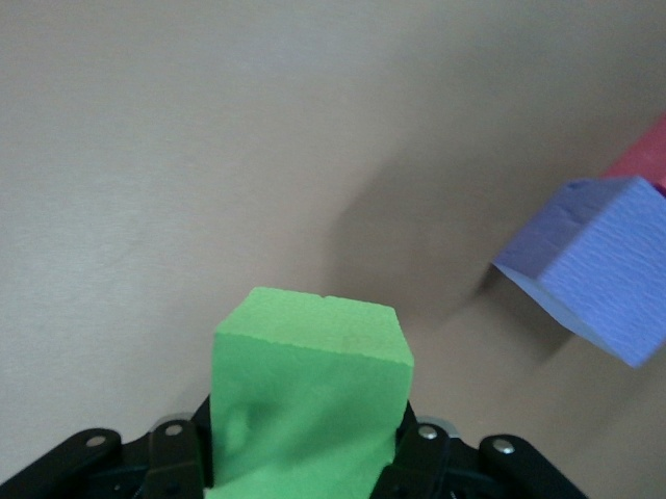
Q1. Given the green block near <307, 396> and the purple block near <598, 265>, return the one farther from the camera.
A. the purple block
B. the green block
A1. A. the purple block

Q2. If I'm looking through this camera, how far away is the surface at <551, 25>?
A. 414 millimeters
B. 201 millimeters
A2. B. 201 millimeters

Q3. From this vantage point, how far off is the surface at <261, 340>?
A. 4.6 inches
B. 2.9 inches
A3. A. 4.6 inches

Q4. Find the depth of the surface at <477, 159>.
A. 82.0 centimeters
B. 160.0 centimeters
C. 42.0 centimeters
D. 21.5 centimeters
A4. D. 21.5 centimeters

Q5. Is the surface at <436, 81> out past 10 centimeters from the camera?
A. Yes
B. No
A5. A. Yes

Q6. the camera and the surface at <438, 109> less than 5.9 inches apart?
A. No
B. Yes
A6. A. No

